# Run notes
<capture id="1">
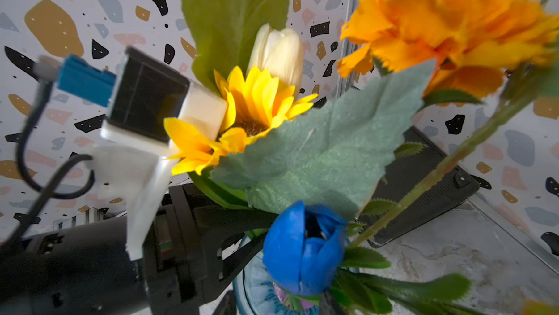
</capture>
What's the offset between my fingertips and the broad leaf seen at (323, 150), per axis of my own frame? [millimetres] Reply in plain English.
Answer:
Approximately 18 mm to the right, 59 mm up and 21 mm forward.
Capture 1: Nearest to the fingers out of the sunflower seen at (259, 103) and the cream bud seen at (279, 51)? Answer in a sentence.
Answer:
The closer one is the sunflower.
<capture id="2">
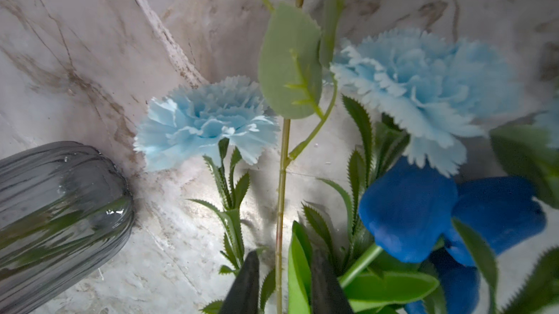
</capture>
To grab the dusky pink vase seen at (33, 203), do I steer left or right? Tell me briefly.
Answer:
Left, no doubt.
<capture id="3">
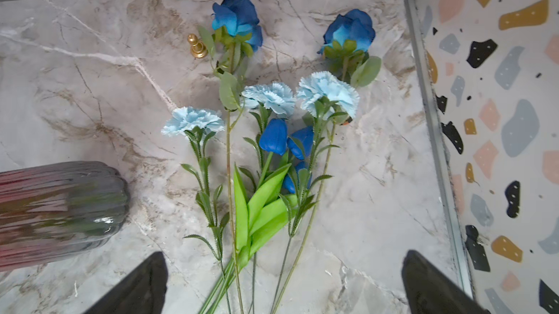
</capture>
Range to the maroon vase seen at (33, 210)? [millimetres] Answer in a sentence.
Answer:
It's roughly 212 mm from the lens.
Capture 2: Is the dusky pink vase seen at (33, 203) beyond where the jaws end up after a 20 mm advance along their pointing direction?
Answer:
Yes.
